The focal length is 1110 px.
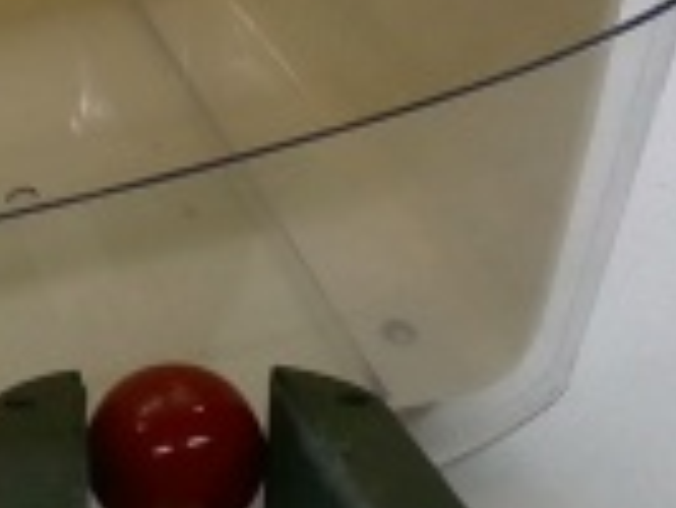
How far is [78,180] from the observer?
19.8 cm

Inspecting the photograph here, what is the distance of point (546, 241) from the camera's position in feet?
0.519

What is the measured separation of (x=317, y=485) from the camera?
0.269 ft

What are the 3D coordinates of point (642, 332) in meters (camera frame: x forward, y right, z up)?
(0.201, 0.049, -0.014)

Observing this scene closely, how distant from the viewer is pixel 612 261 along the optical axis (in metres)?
0.214

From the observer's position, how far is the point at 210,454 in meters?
0.088

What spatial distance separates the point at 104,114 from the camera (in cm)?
21.3

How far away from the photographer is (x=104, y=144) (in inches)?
8.10

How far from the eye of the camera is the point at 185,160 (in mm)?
201

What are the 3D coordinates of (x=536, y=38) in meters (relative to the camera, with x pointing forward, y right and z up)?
(0.148, 0.023, 0.026)

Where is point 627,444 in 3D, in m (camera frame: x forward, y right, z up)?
(0.181, 0.043, -0.030)

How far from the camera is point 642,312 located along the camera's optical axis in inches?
8.04
